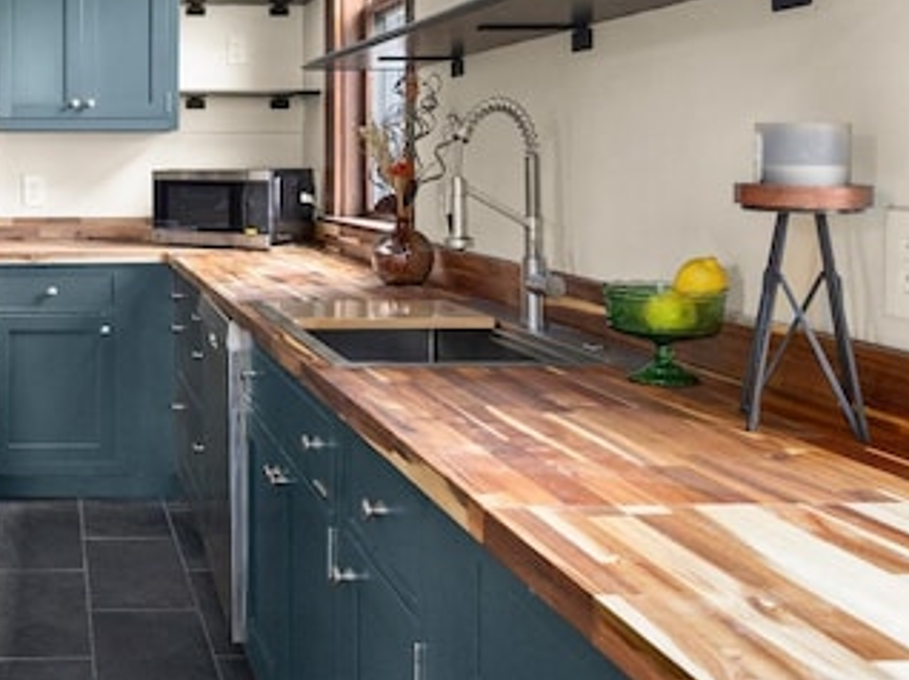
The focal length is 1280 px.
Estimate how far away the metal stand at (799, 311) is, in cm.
157.3
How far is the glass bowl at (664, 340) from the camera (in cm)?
189.0
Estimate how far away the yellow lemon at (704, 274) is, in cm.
190.2
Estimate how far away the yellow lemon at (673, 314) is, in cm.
188.2
